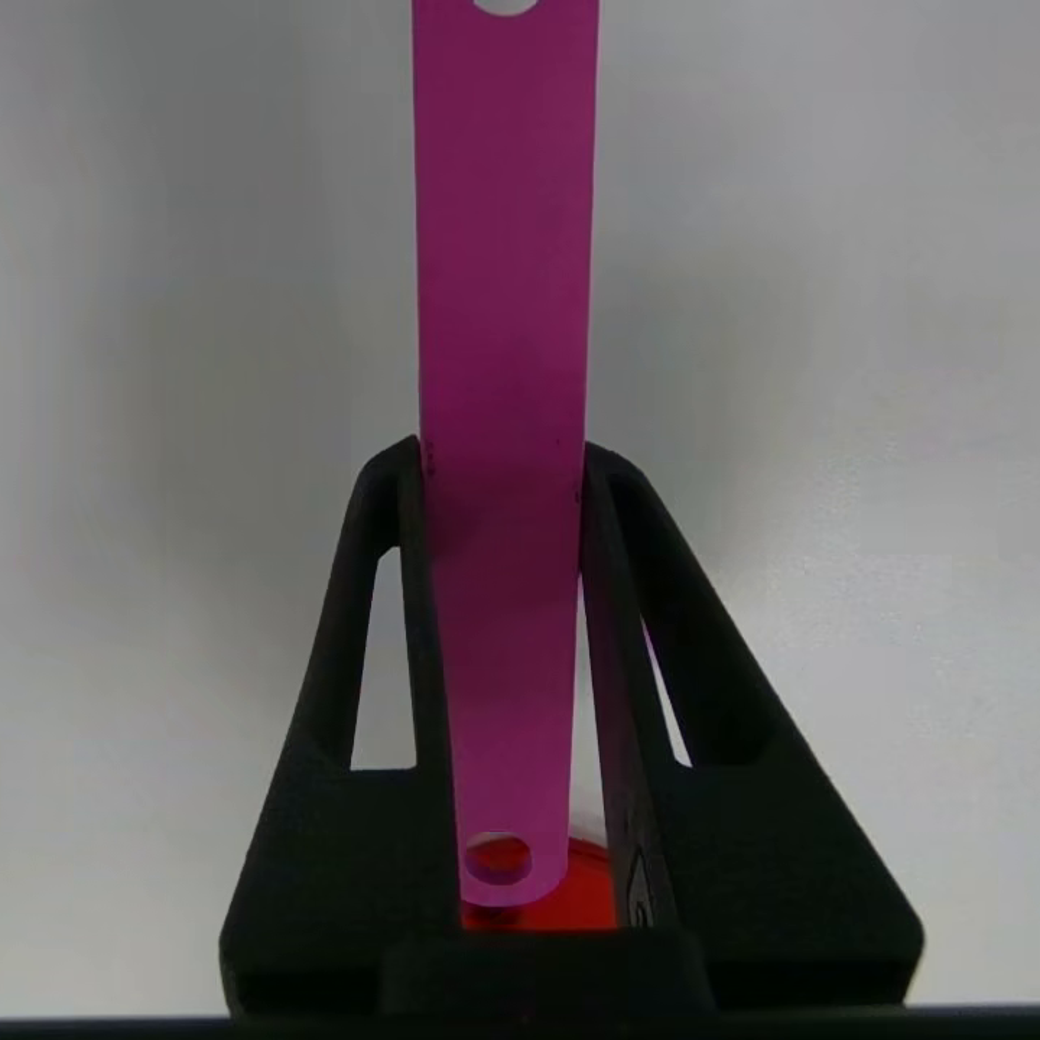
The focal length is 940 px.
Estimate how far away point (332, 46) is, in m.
0.146
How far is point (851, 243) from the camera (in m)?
0.147
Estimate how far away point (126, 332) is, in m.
0.160
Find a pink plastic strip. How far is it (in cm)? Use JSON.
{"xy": [504, 70], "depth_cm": 10.0}
